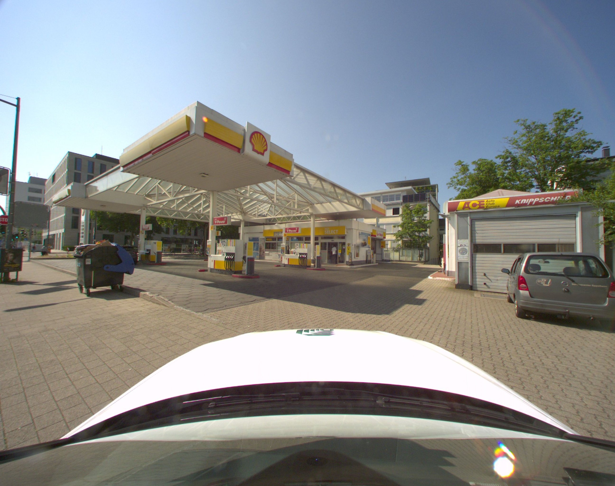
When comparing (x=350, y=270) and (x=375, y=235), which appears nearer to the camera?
(x=350, y=270)

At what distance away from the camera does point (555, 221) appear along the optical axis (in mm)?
8456

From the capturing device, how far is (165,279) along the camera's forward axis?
33.2 feet

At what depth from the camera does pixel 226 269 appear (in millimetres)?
12836

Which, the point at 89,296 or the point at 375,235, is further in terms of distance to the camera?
the point at 375,235

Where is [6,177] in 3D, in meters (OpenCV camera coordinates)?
(-12.03, -2.49, 9.07)

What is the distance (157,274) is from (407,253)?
30.7 meters

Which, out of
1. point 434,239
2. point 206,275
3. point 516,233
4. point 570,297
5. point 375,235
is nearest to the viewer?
point 570,297

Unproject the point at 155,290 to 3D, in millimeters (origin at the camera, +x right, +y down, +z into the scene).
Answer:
(-5181, 1581, 7623)

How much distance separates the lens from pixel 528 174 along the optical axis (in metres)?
27.2

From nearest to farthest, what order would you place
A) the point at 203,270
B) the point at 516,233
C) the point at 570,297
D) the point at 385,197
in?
1. the point at 570,297
2. the point at 516,233
3. the point at 203,270
4. the point at 385,197

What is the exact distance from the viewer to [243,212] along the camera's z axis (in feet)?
96.5

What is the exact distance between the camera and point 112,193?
18.7 m

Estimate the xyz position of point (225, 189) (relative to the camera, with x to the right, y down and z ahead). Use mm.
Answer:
(-5242, -3137, 13938)

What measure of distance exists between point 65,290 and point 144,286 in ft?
6.89

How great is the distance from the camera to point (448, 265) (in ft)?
44.2

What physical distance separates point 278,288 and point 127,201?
736 inches

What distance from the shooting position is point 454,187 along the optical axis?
3258cm

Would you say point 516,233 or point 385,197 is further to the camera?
point 385,197

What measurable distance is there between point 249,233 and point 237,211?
310cm

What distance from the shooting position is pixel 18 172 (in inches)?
364

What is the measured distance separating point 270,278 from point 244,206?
1860cm

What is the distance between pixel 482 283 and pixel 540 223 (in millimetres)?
2980
